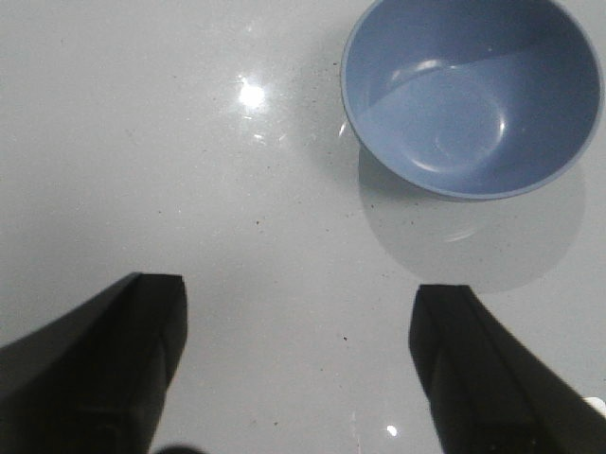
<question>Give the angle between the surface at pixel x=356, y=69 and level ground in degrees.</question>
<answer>70</answer>
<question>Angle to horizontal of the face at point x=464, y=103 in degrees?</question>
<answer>4</answer>
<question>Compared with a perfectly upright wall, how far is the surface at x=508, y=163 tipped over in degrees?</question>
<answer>29</answer>
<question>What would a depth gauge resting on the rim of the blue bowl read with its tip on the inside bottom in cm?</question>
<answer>5.5</answer>
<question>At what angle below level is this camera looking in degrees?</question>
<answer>76</answer>
